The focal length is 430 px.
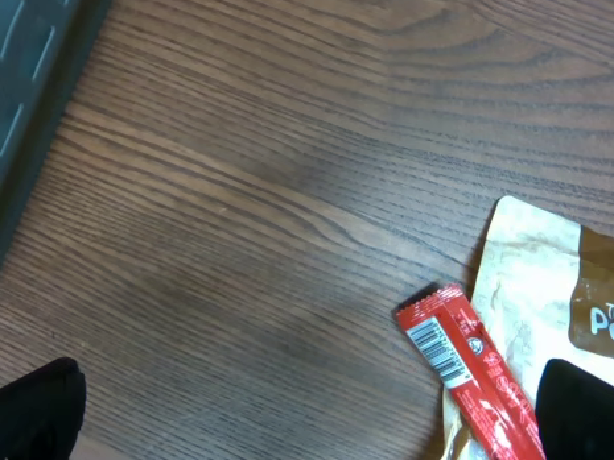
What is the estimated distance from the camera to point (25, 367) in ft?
0.732

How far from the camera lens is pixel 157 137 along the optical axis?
0.751 feet

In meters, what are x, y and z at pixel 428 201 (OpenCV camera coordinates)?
(0.063, -0.015, 0.223)

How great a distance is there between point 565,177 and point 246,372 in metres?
0.194

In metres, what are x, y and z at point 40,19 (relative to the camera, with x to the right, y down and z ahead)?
(-0.108, -0.086, 0.172)

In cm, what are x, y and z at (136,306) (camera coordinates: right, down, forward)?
(-8.9, 4.0, 22.3)

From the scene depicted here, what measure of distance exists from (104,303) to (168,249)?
0.044 meters

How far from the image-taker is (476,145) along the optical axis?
225mm

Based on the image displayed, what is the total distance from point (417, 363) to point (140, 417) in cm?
14.5

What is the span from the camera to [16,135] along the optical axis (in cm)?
18.6

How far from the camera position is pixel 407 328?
0.210m

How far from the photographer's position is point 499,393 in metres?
0.196

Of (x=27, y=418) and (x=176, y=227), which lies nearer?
(x=27, y=418)

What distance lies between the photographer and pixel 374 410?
0.712 feet

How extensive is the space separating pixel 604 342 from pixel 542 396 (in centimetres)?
13.7

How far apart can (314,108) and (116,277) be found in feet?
0.451

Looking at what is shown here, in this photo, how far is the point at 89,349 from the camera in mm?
223

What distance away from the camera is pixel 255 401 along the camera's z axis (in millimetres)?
219

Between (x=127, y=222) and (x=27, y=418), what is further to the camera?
(x=127, y=222)

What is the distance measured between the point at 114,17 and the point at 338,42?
124 millimetres
